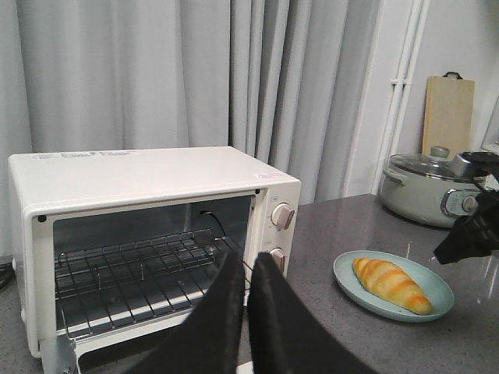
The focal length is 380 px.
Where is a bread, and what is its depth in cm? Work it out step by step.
Location: (380, 276)
Endpoints: (353, 263), (429, 301)
Span in the image = √((429 - 353)² + (301 - 263)²) = 85 px
True span ≈ 14.0 cm
Distance = focal length × true span / span in the image = 380 × 14.0 / 85 = 62.6 cm
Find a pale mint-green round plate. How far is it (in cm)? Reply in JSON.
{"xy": [437, 290], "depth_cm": 68.9}
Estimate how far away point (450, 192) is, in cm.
93.0
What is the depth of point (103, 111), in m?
0.698
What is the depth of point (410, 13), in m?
1.046
